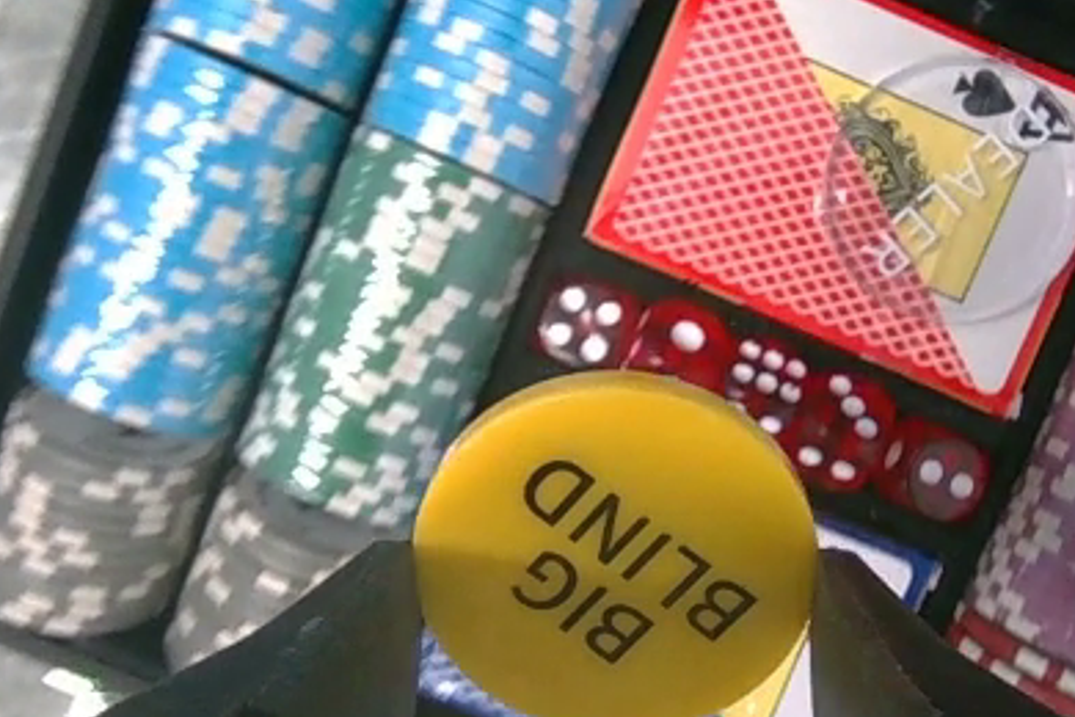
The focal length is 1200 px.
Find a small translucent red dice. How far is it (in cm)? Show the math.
Location: (933, 467)
Opposite edges: (885, 450), (983, 493)
Size in pixels = √((983 − 885)² + (493 − 450)²) = 107 px
Real size ≈ 2.1 cm
Depth = focal length × real size / size in pixels = 1200 × 2.1 / 107 = 23.6 cm
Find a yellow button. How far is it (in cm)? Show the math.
Location: (616, 525)
Opposite edges: (417, 552), (814, 552)
Size in pixels = 814 − 417 = 397 px
Real size ≈ 4.7 cm
Depth = focal length × real size / size in pixels = 1200 × 4.7 / 397 = 14.2 cm
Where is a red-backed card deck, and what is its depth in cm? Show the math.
Location: (858, 180)
Opposite edges: (798, 329), (931, 19)
Size in pixels = √((931 − 798)² + (329 − 19)²) = 337 px
Real size ≈ 6.4 cm
Depth = focal length × real size / size in pixels = 1200 × 6.4 / 337 = 22.8 cm
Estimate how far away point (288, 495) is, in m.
0.221
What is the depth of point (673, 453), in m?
0.138
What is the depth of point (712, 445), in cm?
13.8
